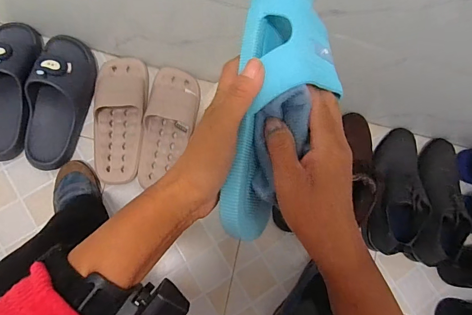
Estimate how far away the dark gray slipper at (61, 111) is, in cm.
70.3
